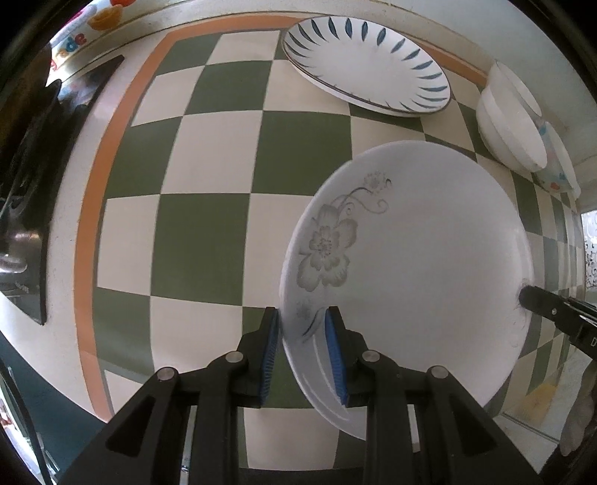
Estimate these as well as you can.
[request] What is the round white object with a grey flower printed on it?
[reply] It is a plate.
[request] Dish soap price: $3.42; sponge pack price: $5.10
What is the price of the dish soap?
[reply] $3.42
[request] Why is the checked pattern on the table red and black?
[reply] The checked pattern is actually green and cream, not red and black.
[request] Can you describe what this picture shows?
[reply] A black gripper reaches over a checked surface with an orange border, where there are white plates and some bowls, and another gripper is at the right edge.
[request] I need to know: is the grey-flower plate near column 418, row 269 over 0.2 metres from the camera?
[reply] no
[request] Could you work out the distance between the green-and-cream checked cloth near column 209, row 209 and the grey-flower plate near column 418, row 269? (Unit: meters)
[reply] 0.153
